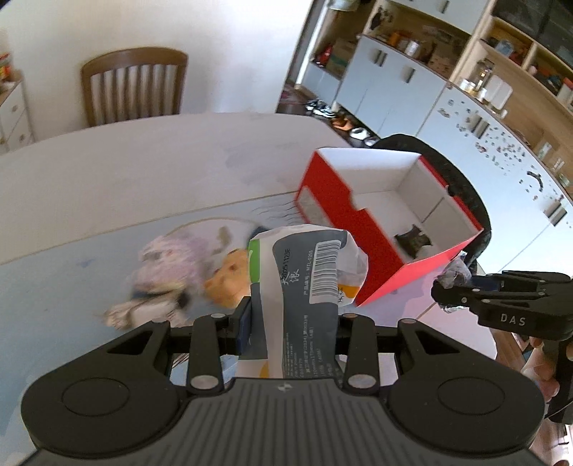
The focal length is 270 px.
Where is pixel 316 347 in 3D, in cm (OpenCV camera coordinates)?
(1.3, 4.3, 10.0)

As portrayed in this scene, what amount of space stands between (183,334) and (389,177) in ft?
1.715

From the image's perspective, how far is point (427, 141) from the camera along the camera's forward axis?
1795 mm

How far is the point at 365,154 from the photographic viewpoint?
42.7 cm

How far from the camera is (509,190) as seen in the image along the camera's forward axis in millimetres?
1327

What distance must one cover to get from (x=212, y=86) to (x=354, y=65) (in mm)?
1733

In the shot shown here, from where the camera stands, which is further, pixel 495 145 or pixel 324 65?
pixel 324 65

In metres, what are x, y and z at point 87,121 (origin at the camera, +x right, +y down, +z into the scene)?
(-0.826, -0.494, 0.820)

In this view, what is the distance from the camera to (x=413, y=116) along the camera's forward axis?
1.830 meters

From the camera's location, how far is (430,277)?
1.427 ft

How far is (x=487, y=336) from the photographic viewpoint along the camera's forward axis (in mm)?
385

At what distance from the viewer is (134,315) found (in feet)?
0.715

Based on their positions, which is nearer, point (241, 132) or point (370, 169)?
point (370, 169)

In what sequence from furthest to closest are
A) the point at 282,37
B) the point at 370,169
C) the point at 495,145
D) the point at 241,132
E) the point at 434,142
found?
the point at 434,142 > the point at 495,145 > the point at 282,37 > the point at 241,132 > the point at 370,169

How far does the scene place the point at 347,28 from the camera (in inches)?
83.90

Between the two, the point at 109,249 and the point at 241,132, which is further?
the point at 241,132

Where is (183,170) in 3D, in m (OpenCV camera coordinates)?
(-0.171, -0.117, 0.424)

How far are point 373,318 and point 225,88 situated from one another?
122.4 centimetres

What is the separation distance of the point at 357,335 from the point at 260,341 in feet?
0.149

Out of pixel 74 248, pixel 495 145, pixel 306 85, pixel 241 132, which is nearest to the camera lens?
pixel 74 248

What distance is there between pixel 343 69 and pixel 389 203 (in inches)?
95.17

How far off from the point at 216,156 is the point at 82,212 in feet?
0.856

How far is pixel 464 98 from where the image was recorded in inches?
55.69
